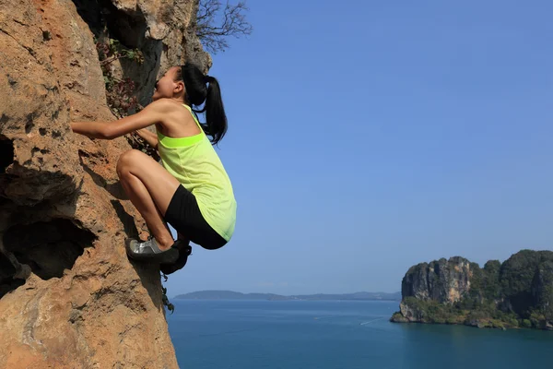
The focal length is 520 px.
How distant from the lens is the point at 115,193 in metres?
3.67

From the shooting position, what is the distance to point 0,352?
253 centimetres

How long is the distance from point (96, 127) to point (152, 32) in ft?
9.27

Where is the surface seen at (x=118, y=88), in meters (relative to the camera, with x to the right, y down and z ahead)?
(-1.64, -1.00, 5.39)

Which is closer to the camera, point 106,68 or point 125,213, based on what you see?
point 125,213

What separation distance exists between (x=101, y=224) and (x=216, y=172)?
82cm

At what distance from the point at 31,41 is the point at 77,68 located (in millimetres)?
1320

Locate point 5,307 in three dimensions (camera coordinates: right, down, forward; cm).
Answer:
(-141, 64, 270)

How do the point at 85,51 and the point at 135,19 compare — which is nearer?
the point at 85,51

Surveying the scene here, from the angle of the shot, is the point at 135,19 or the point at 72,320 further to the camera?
the point at 135,19

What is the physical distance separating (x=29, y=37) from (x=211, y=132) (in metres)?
1.52

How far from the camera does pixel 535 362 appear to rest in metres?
64.2

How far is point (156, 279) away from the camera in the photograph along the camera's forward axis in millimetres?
3617

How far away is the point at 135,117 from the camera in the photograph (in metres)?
3.38

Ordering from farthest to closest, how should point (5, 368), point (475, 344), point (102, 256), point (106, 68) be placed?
point (475, 344), point (106, 68), point (102, 256), point (5, 368)

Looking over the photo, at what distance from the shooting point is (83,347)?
287 cm

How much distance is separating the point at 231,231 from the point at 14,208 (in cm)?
135

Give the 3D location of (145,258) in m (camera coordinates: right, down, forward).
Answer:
(-0.85, 0.48, 3.35)

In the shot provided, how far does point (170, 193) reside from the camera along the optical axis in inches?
130

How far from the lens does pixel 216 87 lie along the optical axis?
4004 millimetres

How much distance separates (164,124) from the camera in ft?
11.6

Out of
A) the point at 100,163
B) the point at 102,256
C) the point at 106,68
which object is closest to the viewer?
the point at 102,256

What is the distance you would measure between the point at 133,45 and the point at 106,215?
318 centimetres
